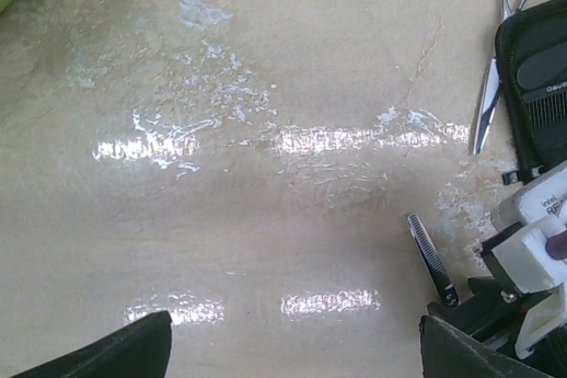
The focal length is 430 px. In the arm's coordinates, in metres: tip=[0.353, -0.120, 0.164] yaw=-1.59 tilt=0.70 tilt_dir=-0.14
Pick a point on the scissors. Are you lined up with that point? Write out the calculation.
Scissors: pixel (492, 86)
Spot straight below the gripper: (281, 254)
Gap right in the image: about 0.145 m
Gap up in the image: about 0.115 m
Image right, in the arm's axes = (cos(yaw), sin(yaw)) = (cos(-1.59), sin(-1.59)) = (-0.019, -1.000)
Image up, in the arm's axes = (-sin(yaw), cos(yaw)) = (1.000, -0.019)
Move = gap right * image right + gap up * image up = 0.145 * (-0.019, -1.000) + 0.115 * (1.000, -0.019) = (0.112, -0.147) m
Goal = tip + move = (0.353, -0.120) + (0.112, -0.147) = (0.465, -0.267) m
Length of the move = sqrt(0.112^2 + (-0.147)^2) = 0.185 m
Lined up (within 0.02 m)? 0.185 >= 0.02, so no
